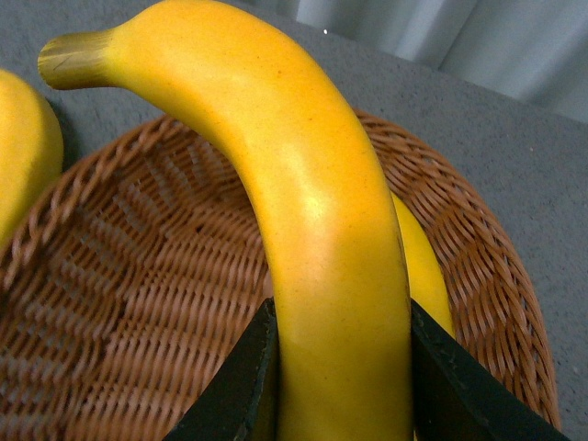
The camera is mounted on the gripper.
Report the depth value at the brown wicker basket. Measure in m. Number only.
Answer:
0.207
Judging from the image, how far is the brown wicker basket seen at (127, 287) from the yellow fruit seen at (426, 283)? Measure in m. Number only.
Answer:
0.168
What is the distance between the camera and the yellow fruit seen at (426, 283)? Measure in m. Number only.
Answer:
0.202
